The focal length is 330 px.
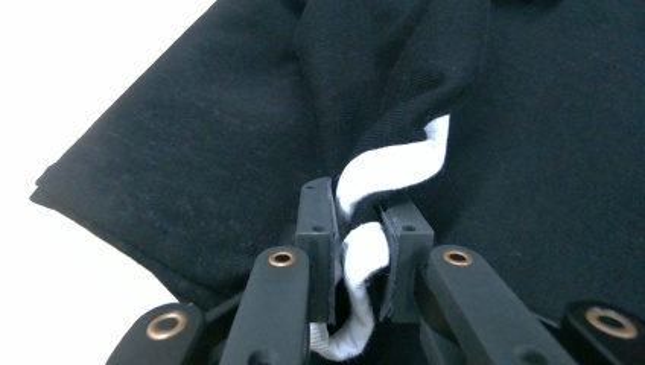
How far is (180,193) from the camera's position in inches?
4.71

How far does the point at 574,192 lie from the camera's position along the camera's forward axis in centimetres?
12.9

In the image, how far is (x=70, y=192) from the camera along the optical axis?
0.116 m

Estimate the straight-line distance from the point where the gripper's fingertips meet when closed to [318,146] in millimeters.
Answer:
35

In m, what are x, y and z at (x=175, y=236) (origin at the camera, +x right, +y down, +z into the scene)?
(-0.048, 0.017, 0.107)

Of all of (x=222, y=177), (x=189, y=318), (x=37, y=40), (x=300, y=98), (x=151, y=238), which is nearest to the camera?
(x=189, y=318)

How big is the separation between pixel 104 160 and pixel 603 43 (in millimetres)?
238

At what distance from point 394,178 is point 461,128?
0.082m

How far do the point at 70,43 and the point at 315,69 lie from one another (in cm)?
15.7

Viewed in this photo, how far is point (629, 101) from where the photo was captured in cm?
14.8

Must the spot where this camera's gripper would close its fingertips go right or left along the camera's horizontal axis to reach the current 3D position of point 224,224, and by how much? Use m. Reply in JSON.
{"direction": "left", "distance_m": 0.043}

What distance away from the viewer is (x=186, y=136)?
0.140 meters

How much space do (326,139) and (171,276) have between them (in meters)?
0.071

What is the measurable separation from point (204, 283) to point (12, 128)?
150 millimetres

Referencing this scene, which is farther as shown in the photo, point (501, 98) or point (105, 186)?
point (501, 98)

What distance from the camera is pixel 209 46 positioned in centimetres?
16.8

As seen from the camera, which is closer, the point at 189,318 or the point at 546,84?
the point at 189,318

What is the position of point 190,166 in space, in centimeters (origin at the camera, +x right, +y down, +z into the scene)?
(-5.2, -0.6, 13.0)

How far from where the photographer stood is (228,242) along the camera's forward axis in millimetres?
107

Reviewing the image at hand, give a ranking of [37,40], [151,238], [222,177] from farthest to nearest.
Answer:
[37,40]
[222,177]
[151,238]

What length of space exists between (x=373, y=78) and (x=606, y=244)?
0.361 feet

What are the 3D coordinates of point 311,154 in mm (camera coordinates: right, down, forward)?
(-5, -12, 139)

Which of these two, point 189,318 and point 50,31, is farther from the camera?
point 50,31

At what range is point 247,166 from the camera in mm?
132

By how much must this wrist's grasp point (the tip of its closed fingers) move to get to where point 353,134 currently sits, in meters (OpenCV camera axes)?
(0.002, -0.026, 0.014)

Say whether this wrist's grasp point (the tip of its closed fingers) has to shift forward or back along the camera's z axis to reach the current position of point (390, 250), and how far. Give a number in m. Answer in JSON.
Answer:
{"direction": "back", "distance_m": 0.032}

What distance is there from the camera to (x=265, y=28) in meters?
0.178
